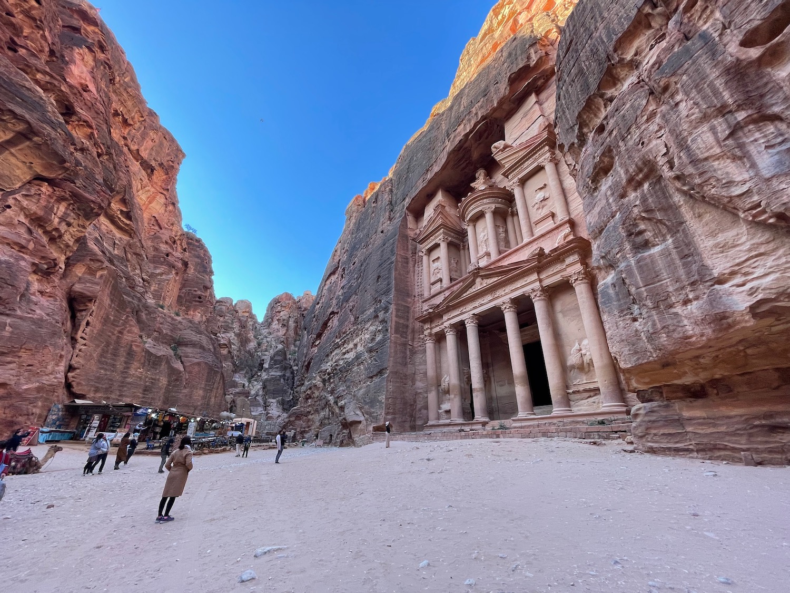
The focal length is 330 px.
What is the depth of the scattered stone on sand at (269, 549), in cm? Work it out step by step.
Endpoints: (254, 556), (286, 545)
True size ≈ 36.1 cm
Size in pixels = sqrt((286 - 254)^2 + (556 - 545)^2) = 34 px
Distance = focal length * true size / size in pixels = 330 * 36.1 / 34 = 350.4 cm
